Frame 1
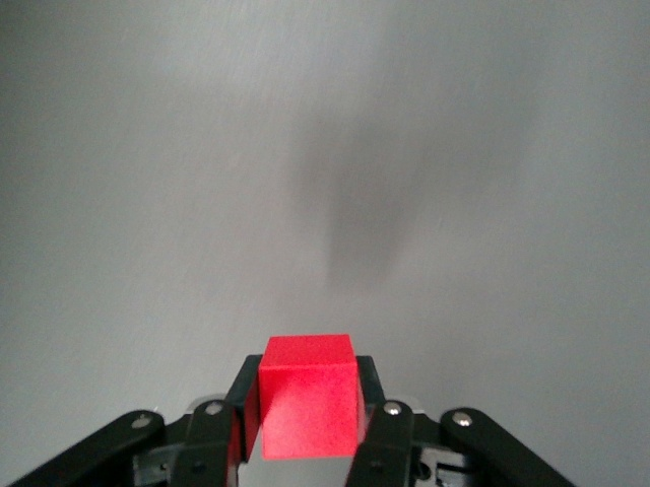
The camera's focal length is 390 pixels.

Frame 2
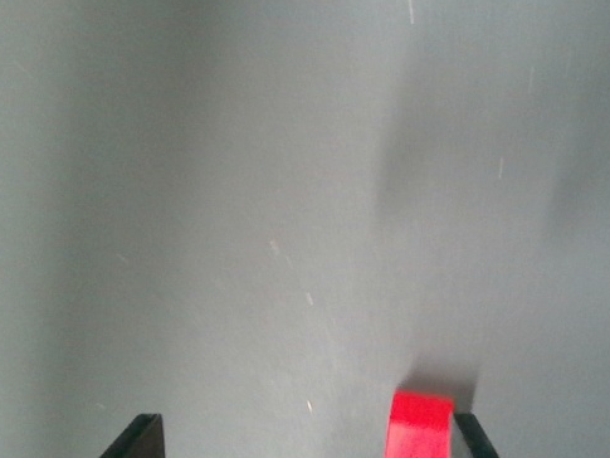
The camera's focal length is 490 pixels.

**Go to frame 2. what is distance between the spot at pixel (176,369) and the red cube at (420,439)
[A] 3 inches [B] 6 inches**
B

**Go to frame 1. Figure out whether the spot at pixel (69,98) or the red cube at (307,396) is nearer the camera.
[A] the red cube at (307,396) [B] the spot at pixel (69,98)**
A

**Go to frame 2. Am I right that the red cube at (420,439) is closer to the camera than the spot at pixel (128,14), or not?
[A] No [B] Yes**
B

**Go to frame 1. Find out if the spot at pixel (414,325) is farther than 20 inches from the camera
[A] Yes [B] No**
B

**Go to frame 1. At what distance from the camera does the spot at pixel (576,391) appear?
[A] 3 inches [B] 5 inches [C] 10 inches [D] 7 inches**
C

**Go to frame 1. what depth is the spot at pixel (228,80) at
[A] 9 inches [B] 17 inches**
A

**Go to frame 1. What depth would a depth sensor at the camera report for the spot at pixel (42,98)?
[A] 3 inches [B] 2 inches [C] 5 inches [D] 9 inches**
D

